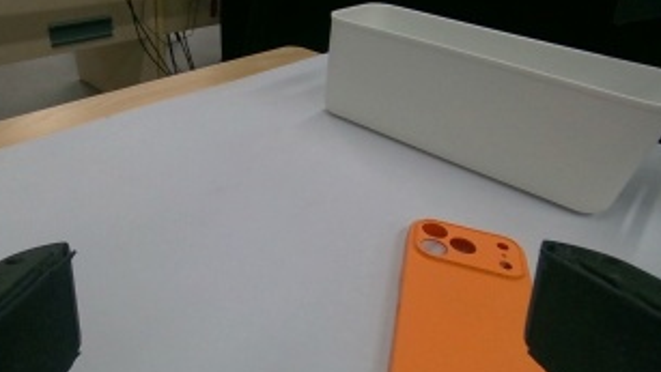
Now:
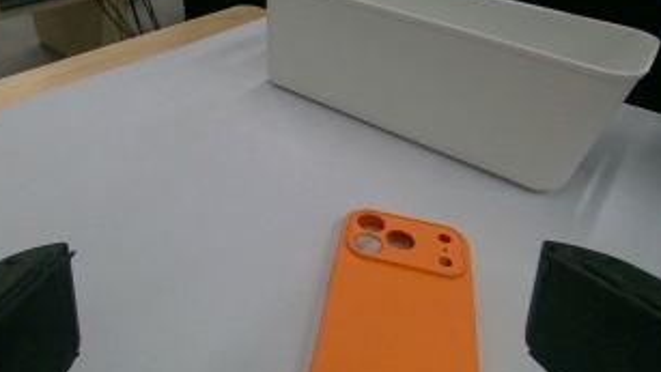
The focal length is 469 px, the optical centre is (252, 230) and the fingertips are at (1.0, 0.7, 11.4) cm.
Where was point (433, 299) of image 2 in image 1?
[499, 295]
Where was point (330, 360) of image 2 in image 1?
[411, 339]
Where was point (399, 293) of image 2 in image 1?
[467, 288]
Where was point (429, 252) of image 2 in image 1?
[490, 257]
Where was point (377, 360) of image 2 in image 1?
[454, 341]
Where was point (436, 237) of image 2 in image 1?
[494, 245]
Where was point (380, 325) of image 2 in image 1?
[452, 313]
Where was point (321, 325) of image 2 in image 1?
[400, 311]
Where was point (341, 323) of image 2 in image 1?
[417, 310]
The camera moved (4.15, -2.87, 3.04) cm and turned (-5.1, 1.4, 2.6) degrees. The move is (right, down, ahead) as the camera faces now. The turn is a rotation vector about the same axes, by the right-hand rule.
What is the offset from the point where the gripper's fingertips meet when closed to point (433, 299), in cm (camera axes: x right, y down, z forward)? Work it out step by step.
In image 1: (499, 295)
Lens distortion: small
Without the rotation = (499, 295) rotated by (5.1, -1.4, -2.6) degrees = (485, 242)
Parallax in y = 242 − 299 = -57 px
Pixels from centre = 242 − 230 = 12 px
Depth = (focal length × move down − pixels from centre × move ahead) / parallax = (469 × (-2.87) − 12 × 3.04) / (-57) = (-1346.03 − 36.48) / (-57) = -1382.51 / (-57) = 24.3 cm
Right of the camera = (x − centre x) × depth / focal length = (433 − 252) × 24.3 / 469 = 9.4 cm
Down from the camera = (y − centre y) × depth / focal length = (299 − 230) × 24.3 / 469 = 3.6 cm
From the fingertips = (right, down, depth) − fingertips = (9.4, 3.6, 24.3) − (1.0, 0.7, 11.4) = (8.4, 2.9, 12.9) cm
If I closed now, would that point be between the fingertips? no
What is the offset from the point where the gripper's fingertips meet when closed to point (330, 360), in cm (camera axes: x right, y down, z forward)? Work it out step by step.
In image 1: (411, 339)
Lens distortion: small
Without the rotation = (411, 339) rotated by (5.1, -1.4, -2.6) degrees = (400, 288)
Parallax in y = 288 − 360 = -72 px
Pixels from centre = 288 − 230 = 58 px
Depth = (focal length × move down − pixels from centre × move ahead) / parallax = (469 × (-2.87) − 58 × 3.04) / (-72) = (-1346.03 − 176.32) / (-72) = -1522.35 / (-72) = 21.1 cm
Right of the camera = (x − centre x) × depth / focal length = (330 − 252) × 21.1 / 469 = 3.5 cm
Down from the camera = (y − centre y) × depth / focal length = (360 − 230) × 21.1 / 469 = 5.8 cm
From the fingertips = (right, down, depth) − fingertips = (3.5, 5.8, 21.1) − (1.0, 0.7, 11.4) = (2.5, 5.1, 9.7) cm
If I closed now, would that point be between the fingertips? no
